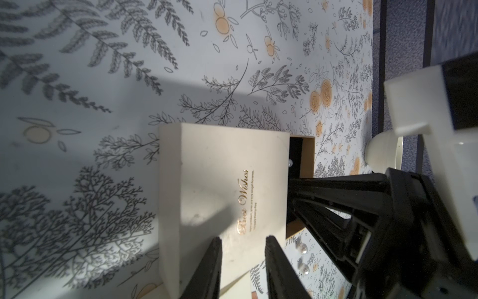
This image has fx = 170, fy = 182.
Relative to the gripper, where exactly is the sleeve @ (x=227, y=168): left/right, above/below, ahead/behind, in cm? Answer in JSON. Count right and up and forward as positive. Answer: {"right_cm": -0.7, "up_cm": 3.4, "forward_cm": 1.9}
